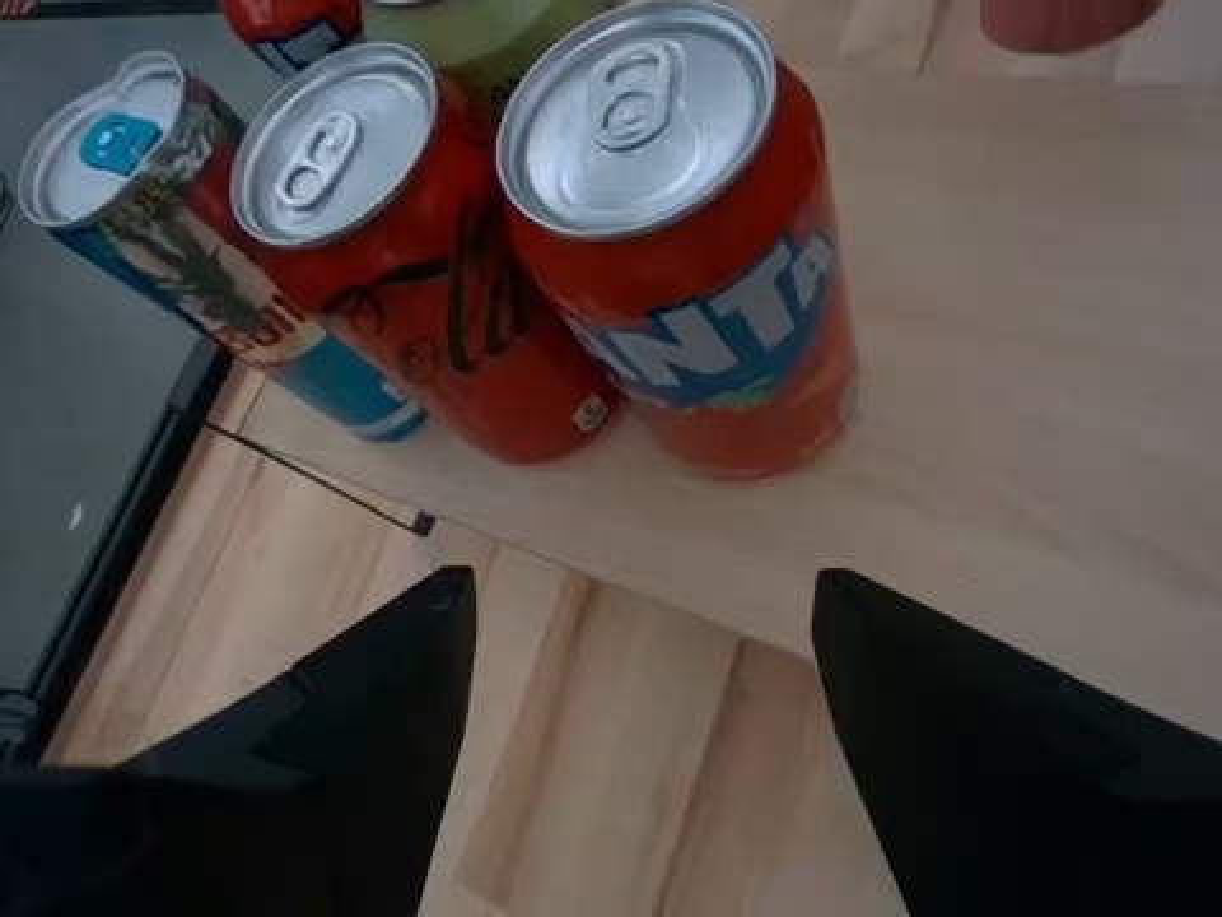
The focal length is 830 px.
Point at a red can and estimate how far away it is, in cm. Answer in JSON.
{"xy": [362, 182], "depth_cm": 17.2}
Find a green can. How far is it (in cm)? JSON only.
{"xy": [482, 39], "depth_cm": 19.2}
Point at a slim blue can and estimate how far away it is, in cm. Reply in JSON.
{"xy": [126, 164], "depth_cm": 18.8}
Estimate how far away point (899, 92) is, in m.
0.272
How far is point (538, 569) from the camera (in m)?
0.417
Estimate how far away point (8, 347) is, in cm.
188.1
